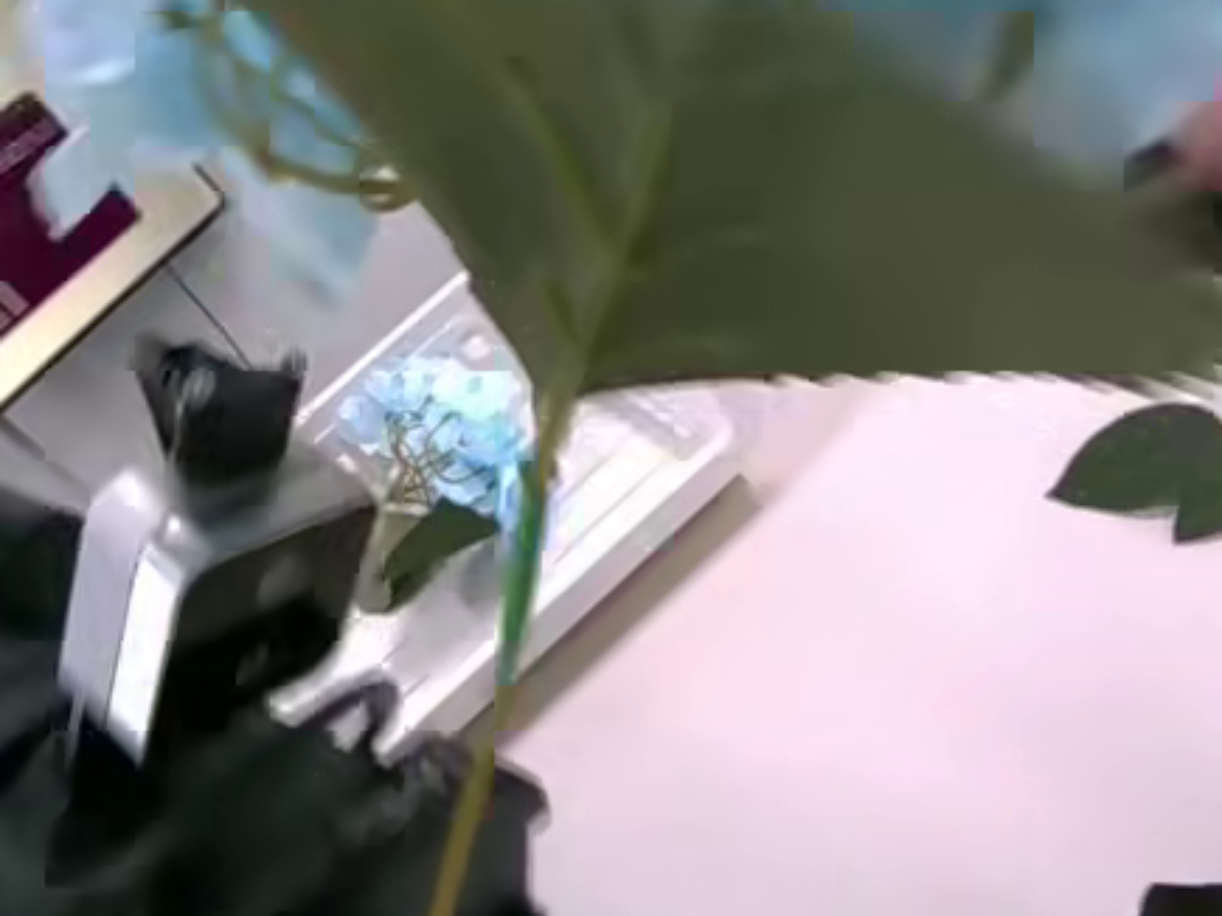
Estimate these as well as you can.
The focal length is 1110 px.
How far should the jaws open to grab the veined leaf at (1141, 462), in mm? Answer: 43mm wide.
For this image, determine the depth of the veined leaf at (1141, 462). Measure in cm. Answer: Roughly 46.2cm.
